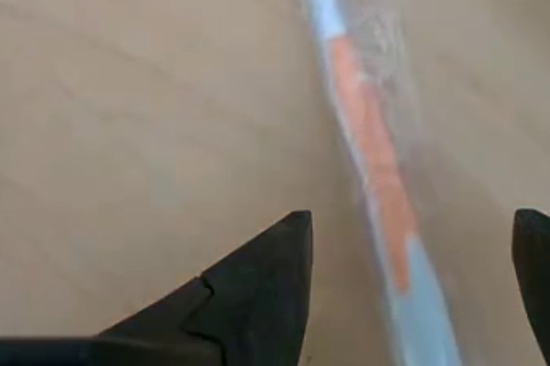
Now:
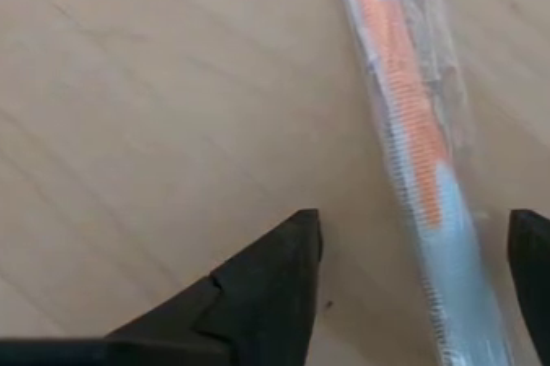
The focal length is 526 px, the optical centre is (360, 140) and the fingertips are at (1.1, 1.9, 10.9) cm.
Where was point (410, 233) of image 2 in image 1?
[381, 294]
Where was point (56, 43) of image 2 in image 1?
[64, 124]
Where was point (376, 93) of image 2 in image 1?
[352, 168]
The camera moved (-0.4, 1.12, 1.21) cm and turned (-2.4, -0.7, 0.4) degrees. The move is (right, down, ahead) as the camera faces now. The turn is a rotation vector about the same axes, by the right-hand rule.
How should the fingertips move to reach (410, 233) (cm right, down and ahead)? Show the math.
Match in image 1: (381, 294)
Lens distortion: small
Corrected for the turn = (381, 294) rotated by (2.4, 0.7, -0.4) degrees = (388, 270)
Disparity in y = 270 - 233 = 37 px
Pixels from centre = 270 - 140 = 130 px
Depth = (focal length * move down - pixels from centre * move ahead) / disparity = (526 * 1.12 - 130 * 1.21) / 37 = (589.12 - 157.3) / 37 = 431.82 / 37 = 11.7 cm
Right of the camera = (x - centre x) * depth / focal length = (410 - 360) * 11.7 / 526 = 1.1 cm
Down from the camera = (y - centre y) * depth / focal length = (233 - 140) * 11.7 / 526 = 2.1 cm
Offset = (right, down, depth) - fingertips = (1.1, 2.1, 11.7) - (1.1, 1.9, 10.9) = (0.0, 0.2, 0.8) cm
If I closed now, would that point be between the fingertips? maybe
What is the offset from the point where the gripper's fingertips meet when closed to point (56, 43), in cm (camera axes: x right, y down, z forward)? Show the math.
Match in image 1: (64, 124)
Lens distortion: small
Corrected for the turn = (64, 124) rotated by (2.4, 0.7, -0.4) degrees = (72, 104)
Disparity in y = 104 - 43 = 61 px
Pixels from centre = 104 - 140 = -36 px
Depth = (focal length * move down - pixels from centre * move ahead) / disparity = (526 * 1.12 - (-36) * 1.21) / 61 = (589.12 - (-43.56)) / 61 = 632.68 / 61 = 10.4 cm
Right of the camera = (x - centre x) * depth / focal length = (56 - 360) * 10.4 / 526 = -6.0 cm
Down from the camera = (y - centre y) * depth / focal length = (43 - 140) * 10.4 / 526 = -1.9 cm
Offset = (right, down, depth) - fingertips = (-6.0, -1.9, 10.4) - (1.1, 1.9, 10.9) = (-7.1, -3.8, -0.5) cm
If I closed now, would that point be between the fingertips? no
